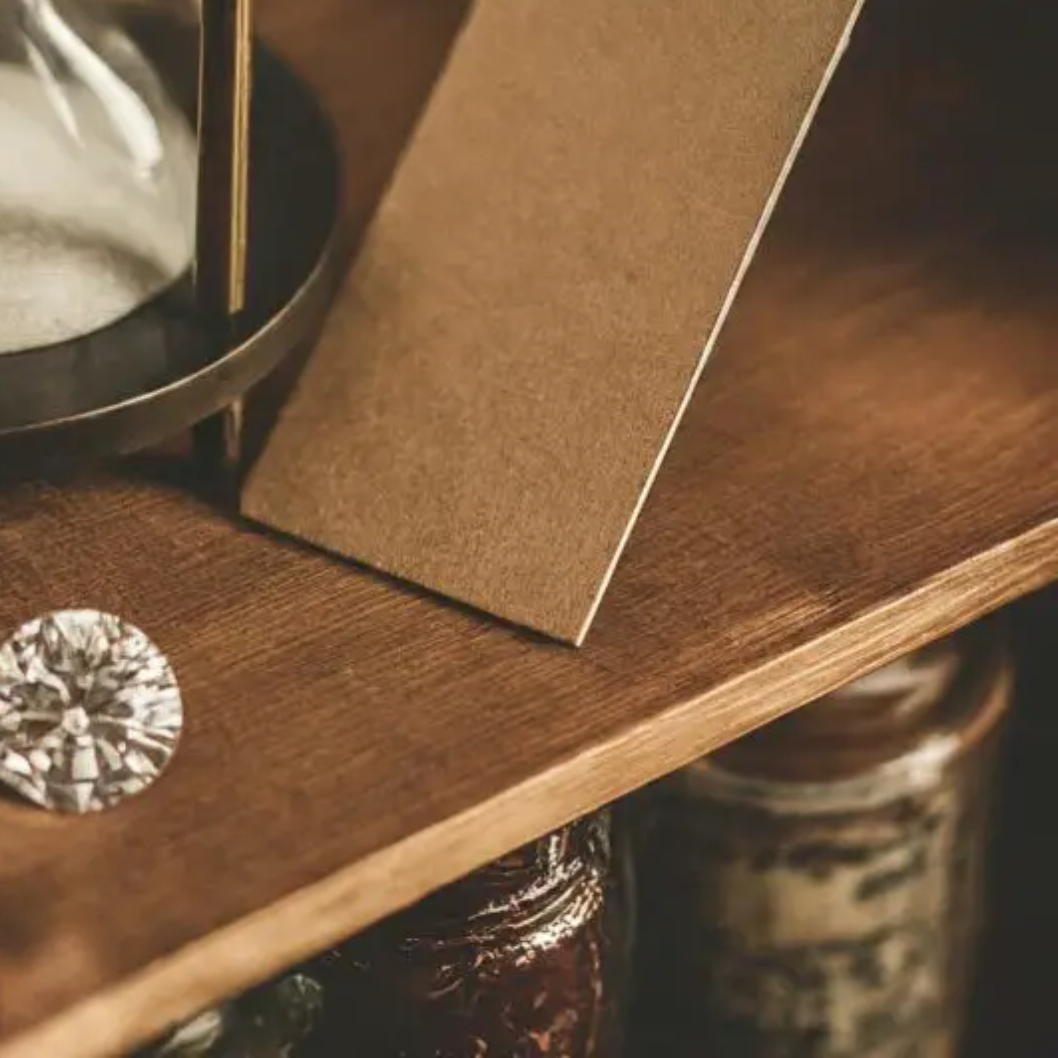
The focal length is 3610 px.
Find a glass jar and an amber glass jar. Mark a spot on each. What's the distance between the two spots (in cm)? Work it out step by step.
Glass jar: at (827, 871), depth ≈ 44.7 cm
Amber glass jar: at (493, 961), depth ≈ 40.7 cm
Difference in the image plane ≈ 4.4 cm
Depth difference = 44.7 - 40.7 = 4.0 cm
Straight-line distance = sqrt(difference in the image plane^2 + depth difference^2) = sqrt(4.4^2 + 4.0^2) = 5.9 cm
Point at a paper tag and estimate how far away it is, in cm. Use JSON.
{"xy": [568, 230], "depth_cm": 39.3}
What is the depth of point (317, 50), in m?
0.466
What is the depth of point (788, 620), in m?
0.380
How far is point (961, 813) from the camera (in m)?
0.456
